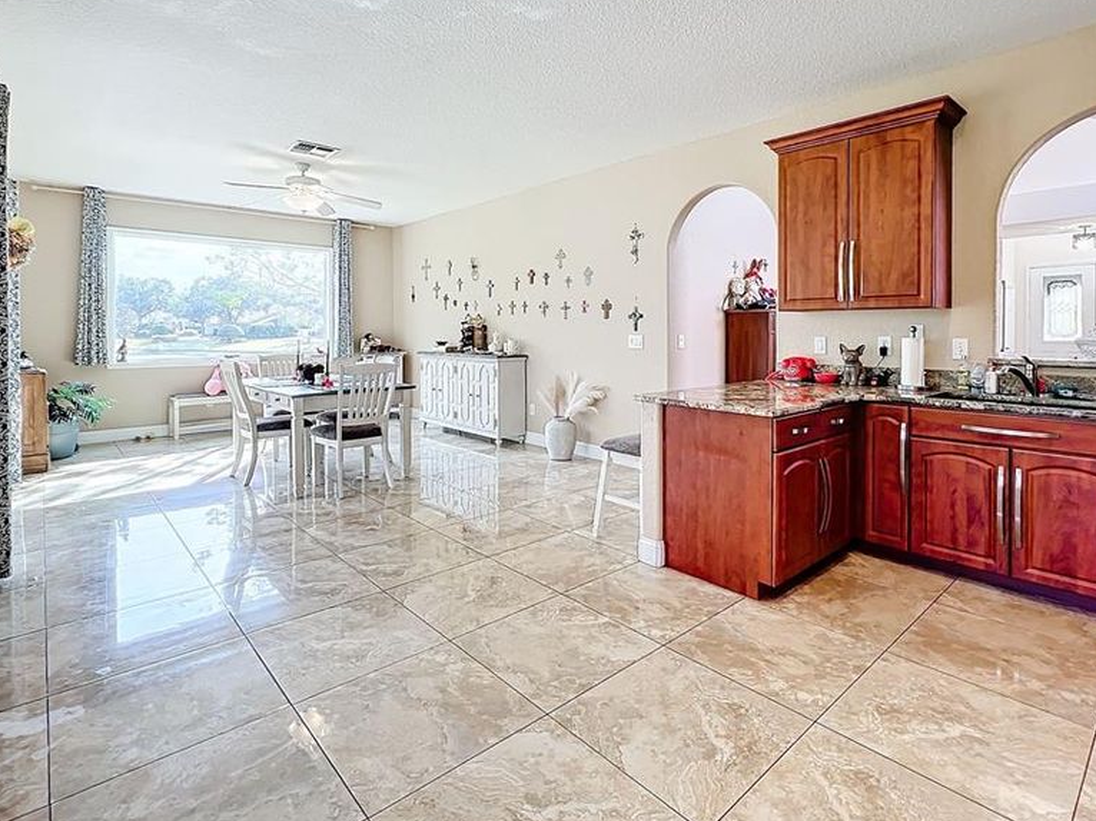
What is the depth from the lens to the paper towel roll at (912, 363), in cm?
325.6
